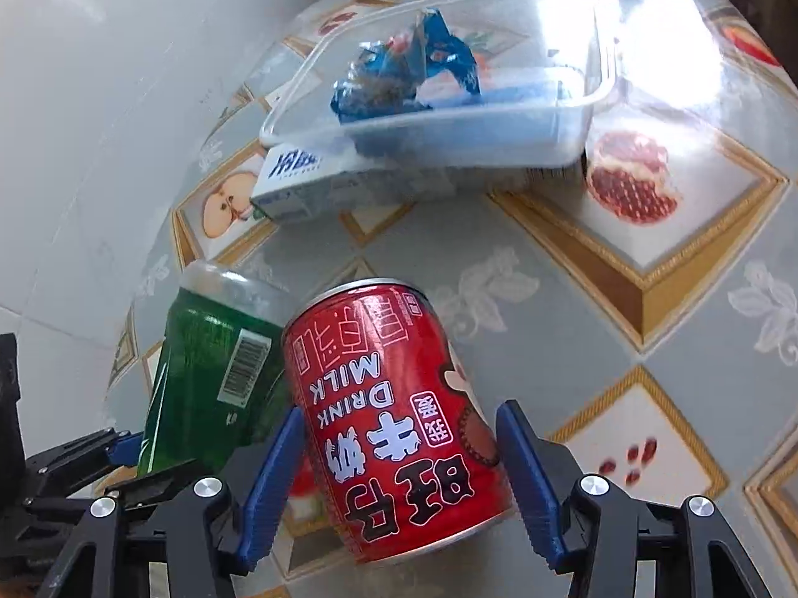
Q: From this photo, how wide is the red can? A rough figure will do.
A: It measures about 55 millimetres.
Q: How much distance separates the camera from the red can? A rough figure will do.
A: Estimated at 99 millimetres.
